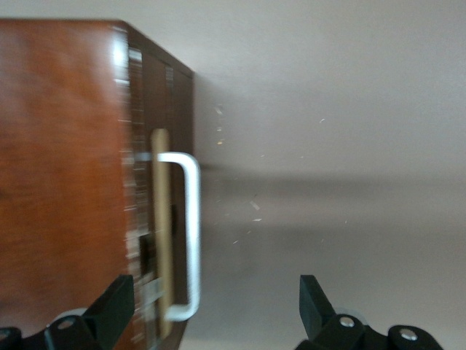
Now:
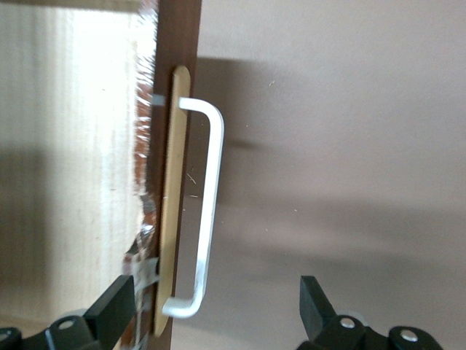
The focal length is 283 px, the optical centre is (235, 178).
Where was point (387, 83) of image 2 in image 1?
[414, 117]
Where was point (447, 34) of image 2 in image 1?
[455, 80]
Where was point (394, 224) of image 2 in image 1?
[422, 223]
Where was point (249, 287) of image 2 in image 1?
hidden
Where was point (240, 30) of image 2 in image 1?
[295, 80]
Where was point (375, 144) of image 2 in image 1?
[406, 164]
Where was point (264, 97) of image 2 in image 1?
[317, 133]
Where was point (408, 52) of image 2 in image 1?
[428, 93]
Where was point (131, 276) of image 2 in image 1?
on the gripper
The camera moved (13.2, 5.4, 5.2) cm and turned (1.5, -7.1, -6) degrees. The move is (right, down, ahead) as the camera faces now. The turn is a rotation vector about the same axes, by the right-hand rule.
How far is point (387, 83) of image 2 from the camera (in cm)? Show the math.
Match in image 1: (414, 117)
Lens distortion: small
With the camera's turn undone = (414, 117) rotated by (-1.5, 7.1, 6) degrees = (472, 142)
Parallax in x = 472 − 387 = 85 px
Pixels from centre = 472 − 235 = 237 px
Depth = (focal length × move right − pixels from centre × move ahead) ÷ parallax = (283 × 13.2 − 237 × 5.2) ÷ 85 = (3735.6 − 1232.4) ÷ 85 = 2503.2 ÷ 85 = 29.4 cm
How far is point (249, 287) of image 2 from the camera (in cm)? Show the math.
Match in image 1: hidden, so can't triangulate
Depth ≈ 36.3 cm
